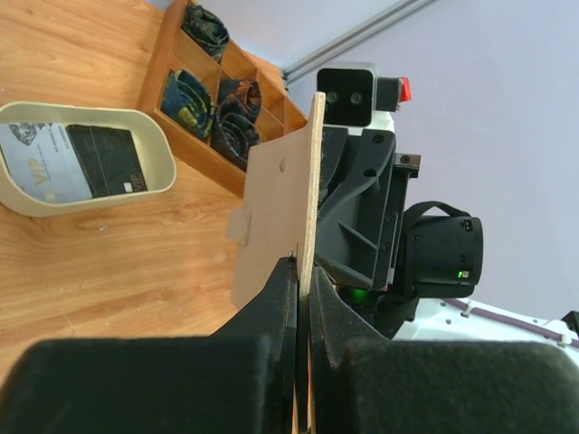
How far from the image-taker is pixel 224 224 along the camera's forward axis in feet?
1.970

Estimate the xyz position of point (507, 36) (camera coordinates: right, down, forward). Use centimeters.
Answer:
(42.6, -35.3, 74.0)

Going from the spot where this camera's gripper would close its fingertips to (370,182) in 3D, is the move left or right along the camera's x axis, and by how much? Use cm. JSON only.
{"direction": "right", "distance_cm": 3.9}

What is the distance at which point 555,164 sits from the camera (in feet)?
2.326

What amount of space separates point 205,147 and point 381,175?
0.353m

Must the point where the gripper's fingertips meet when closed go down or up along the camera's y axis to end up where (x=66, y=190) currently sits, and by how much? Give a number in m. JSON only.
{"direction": "up", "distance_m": 0.047}

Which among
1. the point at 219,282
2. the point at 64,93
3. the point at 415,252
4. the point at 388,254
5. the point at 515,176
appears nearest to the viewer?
the point at 388,254

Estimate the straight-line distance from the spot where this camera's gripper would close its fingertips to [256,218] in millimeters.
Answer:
56

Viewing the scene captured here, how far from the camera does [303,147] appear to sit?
0.496 feet

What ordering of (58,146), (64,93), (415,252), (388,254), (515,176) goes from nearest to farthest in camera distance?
(388,254) < (415,252) < (58,146) < (64,93) < (515,176)

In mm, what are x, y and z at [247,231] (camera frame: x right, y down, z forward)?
(-22, 7, 206)

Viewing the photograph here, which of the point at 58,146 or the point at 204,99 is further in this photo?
the point at 204,99

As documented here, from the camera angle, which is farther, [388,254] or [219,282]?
[219,282]

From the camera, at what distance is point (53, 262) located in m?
0.384

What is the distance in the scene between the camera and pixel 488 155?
770mm

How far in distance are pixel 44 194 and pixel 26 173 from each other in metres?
0.025

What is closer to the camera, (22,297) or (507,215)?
(22,297)

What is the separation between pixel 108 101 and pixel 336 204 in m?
0.409

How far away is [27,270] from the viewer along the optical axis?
36.4cm

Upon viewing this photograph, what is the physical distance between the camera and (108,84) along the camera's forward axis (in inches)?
19.78

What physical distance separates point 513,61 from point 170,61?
0.637 meters

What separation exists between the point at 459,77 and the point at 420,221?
608 millimetres

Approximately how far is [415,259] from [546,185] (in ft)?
1.871

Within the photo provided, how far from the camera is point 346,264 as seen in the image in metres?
0.224

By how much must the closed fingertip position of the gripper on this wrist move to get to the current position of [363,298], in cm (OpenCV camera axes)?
(5.8, 5.2, 19.0)

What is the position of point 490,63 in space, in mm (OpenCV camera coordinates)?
(402, -306, 758)

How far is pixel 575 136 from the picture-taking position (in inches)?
27.18
